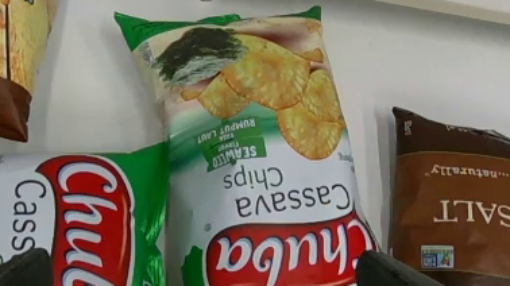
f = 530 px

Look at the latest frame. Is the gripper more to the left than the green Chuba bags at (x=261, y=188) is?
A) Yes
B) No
A) Yes

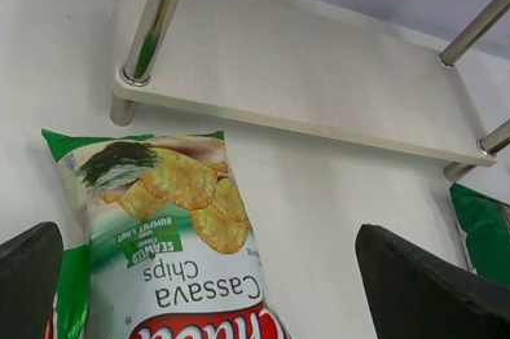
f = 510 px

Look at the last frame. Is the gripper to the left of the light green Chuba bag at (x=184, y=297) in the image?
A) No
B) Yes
A) No

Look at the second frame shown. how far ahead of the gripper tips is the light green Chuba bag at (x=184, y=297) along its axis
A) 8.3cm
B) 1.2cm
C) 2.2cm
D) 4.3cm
A) 8.3cm

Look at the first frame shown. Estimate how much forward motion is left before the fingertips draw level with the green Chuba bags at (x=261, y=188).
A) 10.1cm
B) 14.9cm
B) 14.9cm

